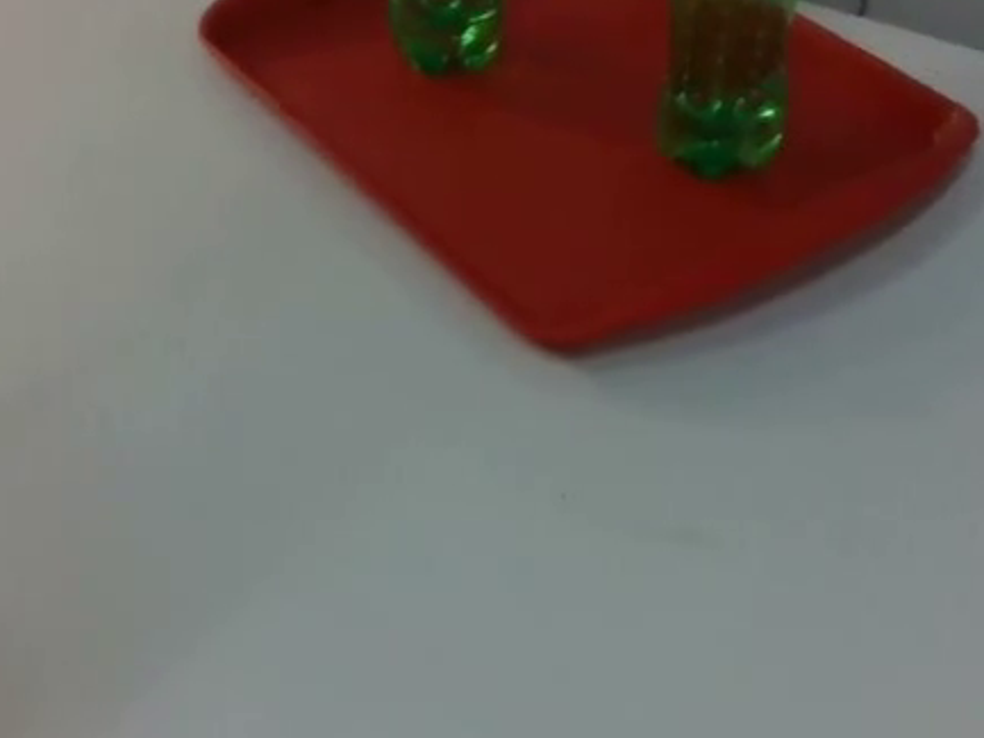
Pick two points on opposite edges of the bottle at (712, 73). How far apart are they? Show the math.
True span ≈ 5.2 cm
Edge pixels: (670, 71), (785, 78)
Span in pixels = √((785 − 670)² + (78 − 71)²) = 115 px
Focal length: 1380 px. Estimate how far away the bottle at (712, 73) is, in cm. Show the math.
Distance = focal length × true span / span in pixels = 1380 × 5.2 / 115 = 62.4 cm
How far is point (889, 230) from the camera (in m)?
0.634
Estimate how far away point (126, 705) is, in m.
0.484
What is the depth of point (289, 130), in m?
0.716
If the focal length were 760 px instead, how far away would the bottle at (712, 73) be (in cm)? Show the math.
Distance = focal length × true span / span in pixels = 760 × 5.2 / 115 = 34.4 cm
